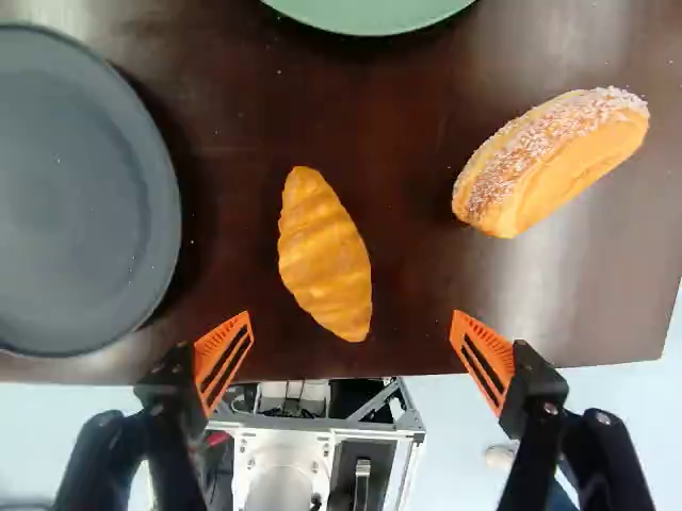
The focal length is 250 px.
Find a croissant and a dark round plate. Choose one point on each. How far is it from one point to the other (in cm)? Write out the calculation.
Croissant: at (325, 257), depth: about 17.4 cm
Dark round plate: at (80, 192), depth: about 19.3 cm
Gap in the image plane: about 20.2 cm
Depth gap = 19.3 - 17.4 = 1.9 cm
Distance = sqrt(gap in the image plane^2 + depth gap^2) = sqrt(20.2^2 + 1.9^2) = 20.3 cm
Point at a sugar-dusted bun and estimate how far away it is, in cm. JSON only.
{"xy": [553, 160], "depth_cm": 15.6}
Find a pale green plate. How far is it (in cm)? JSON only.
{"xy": [368, 14], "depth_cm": 17.5}
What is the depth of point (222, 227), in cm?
20.9
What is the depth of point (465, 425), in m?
1.25
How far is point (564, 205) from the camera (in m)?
0.22
